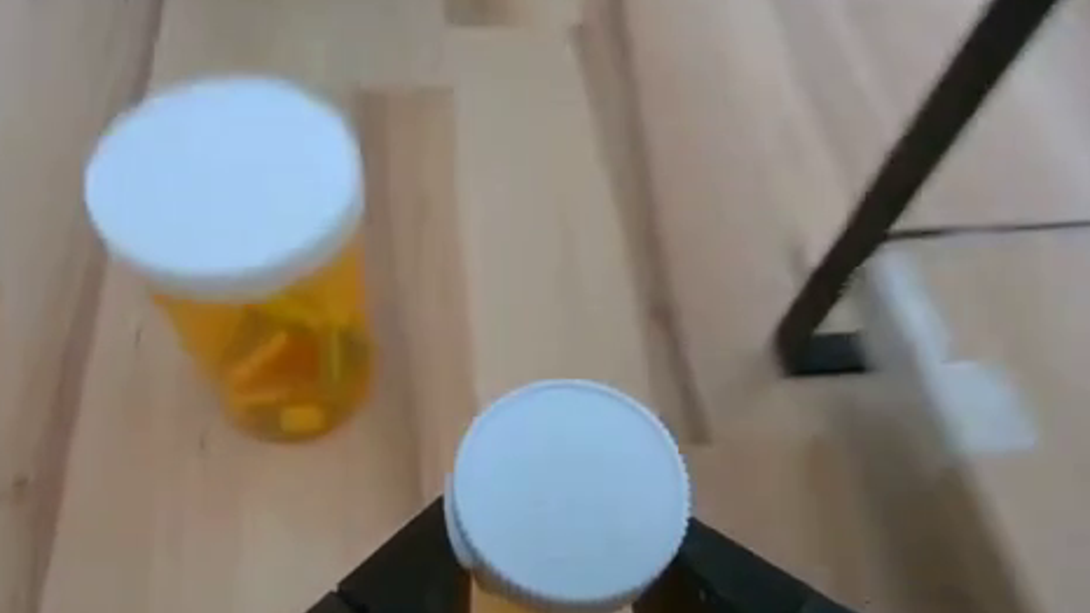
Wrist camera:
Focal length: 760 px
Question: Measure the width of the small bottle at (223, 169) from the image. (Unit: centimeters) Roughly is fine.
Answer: The small bottle at (223, 169): about 4 cm.

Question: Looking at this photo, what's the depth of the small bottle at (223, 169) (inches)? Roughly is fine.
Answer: It's about 5 in away.

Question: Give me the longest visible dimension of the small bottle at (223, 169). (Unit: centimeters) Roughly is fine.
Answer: Around 7 cm long.

